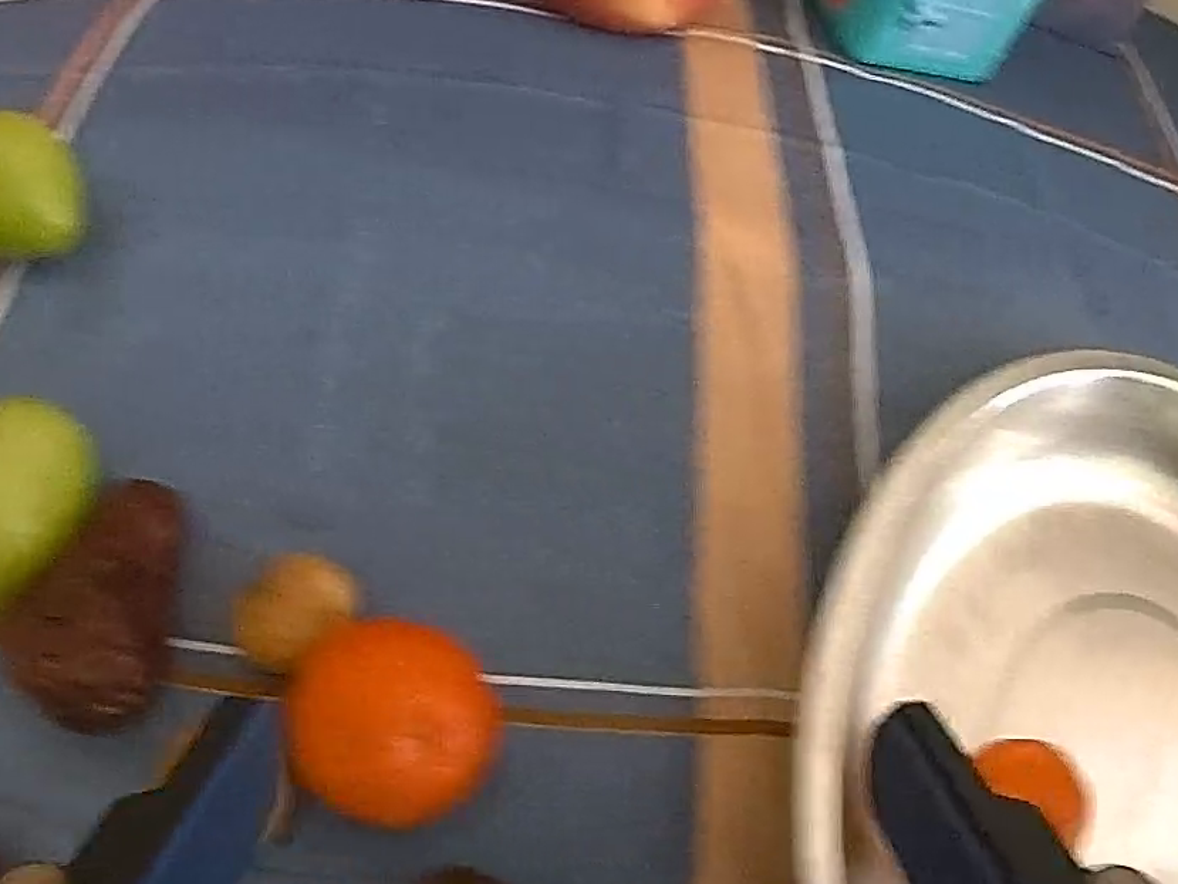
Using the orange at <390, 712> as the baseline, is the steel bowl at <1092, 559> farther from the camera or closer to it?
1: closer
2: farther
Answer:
2
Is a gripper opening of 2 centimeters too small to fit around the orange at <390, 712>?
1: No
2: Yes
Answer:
2
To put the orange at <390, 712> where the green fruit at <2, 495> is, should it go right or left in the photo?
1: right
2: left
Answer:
2
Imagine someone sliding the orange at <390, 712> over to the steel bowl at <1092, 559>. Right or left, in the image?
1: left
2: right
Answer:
2
